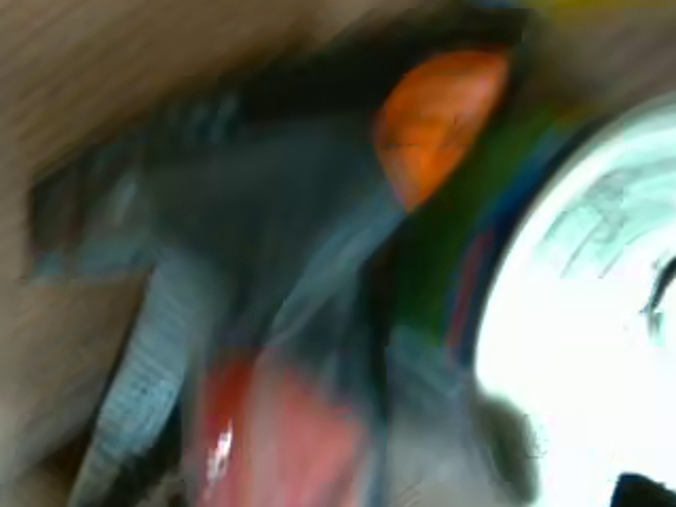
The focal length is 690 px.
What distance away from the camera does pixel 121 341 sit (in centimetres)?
11.3

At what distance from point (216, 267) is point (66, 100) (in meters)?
0.040

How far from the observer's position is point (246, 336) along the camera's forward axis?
0.288ft

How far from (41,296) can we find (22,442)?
25 mm

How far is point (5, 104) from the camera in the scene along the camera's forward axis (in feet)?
0.331

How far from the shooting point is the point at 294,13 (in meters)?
0.114

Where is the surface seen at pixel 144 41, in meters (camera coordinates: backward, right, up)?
(-0.107, -0.031, 0.034)

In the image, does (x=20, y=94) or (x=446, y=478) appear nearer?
(x=20, y=94)

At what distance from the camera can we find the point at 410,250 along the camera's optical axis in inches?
4.61

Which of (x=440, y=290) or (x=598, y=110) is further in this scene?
(x=598, y=110)

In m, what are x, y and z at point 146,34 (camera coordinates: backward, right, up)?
(-0.107, -0.030, 0.035)

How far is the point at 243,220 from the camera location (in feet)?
0.300

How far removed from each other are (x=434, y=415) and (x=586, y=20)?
8.1 centimetres

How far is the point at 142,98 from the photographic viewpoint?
108 millimetres

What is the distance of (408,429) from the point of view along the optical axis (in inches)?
5.30

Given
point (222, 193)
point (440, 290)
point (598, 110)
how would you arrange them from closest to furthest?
point (222, 193)
point (440, 290)
point (598, 110)

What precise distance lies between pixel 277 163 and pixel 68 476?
0.066 meters

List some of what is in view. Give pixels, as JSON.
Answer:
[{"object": "dark packet", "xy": [241, 434]}]
